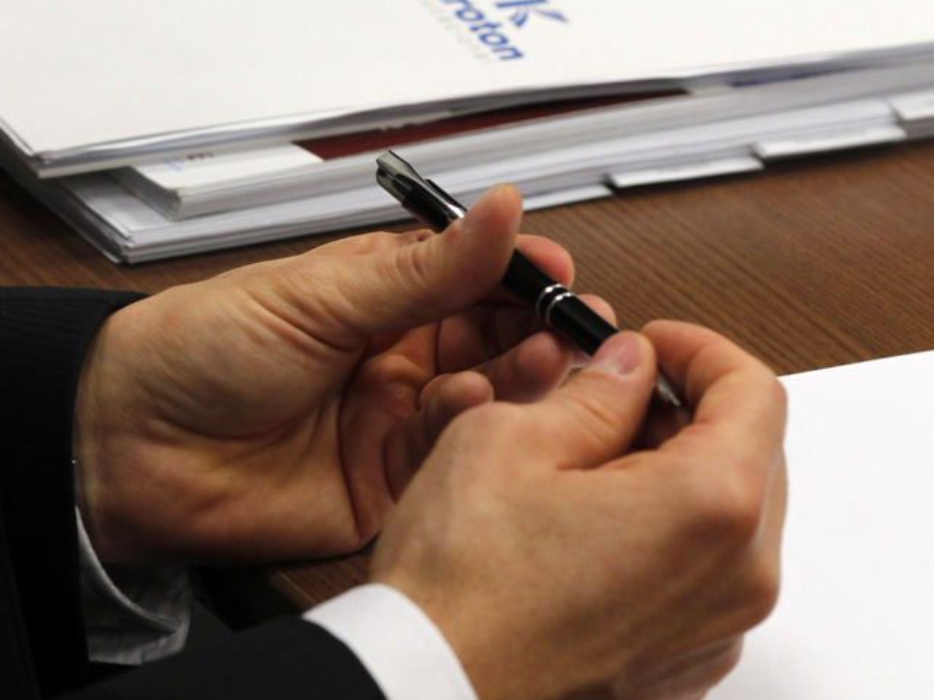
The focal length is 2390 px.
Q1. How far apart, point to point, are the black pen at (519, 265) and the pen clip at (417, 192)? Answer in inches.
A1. Approximately 1.8 inches

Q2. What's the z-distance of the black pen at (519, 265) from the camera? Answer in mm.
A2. Approximately 725 millimetres

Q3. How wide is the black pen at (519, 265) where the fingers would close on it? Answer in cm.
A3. Approximately 1.0 centimetres

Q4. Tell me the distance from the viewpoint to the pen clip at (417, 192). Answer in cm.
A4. Approximately 74.8 centimetres

